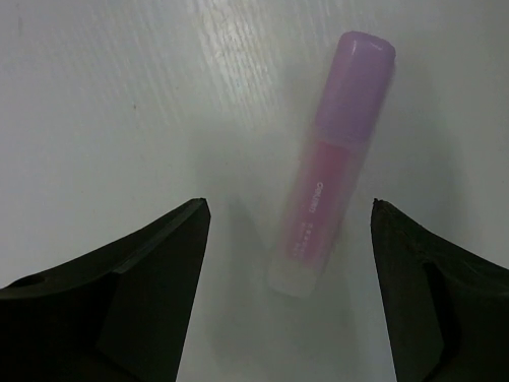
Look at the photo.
[INFO] the lilac marker longest visible dimension: 12.5 centimetres
[INFO] the lilac marker measured width: 2.6 centimetres
[INFO] sensor-to-lilac marker distance: 17.3 centimetres
